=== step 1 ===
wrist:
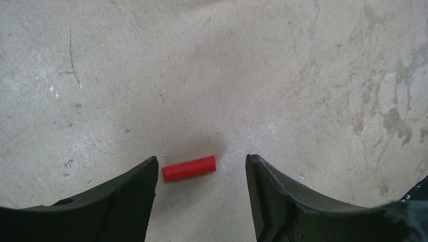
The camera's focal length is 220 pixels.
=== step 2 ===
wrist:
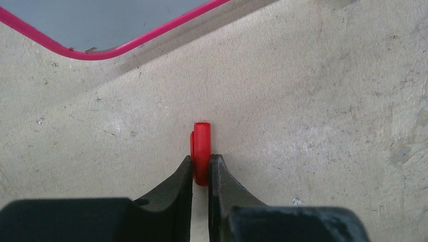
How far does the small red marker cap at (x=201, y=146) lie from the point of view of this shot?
I'd estimate 141 millimeters.

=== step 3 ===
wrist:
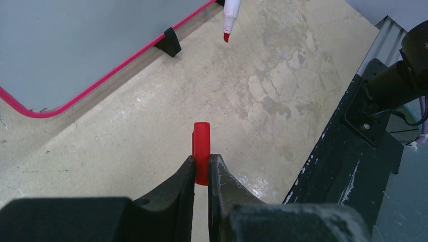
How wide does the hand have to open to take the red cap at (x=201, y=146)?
About 12 millimeters across.

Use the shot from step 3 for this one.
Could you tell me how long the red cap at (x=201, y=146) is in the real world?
I'd guess 41 millimeters.

